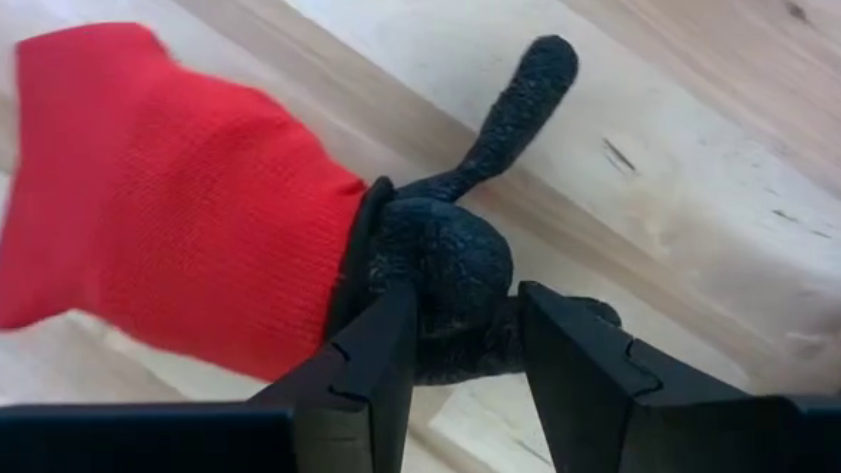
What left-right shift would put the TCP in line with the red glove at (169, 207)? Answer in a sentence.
With respect to the gripper tips, the lateral displacement of the red glove at (169, 207) is 7.1 centimeters left.
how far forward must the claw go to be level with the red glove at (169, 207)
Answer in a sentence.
The approach-axis offset between the TCP and the red glove at (169, 207) is 0.6 centimeters.
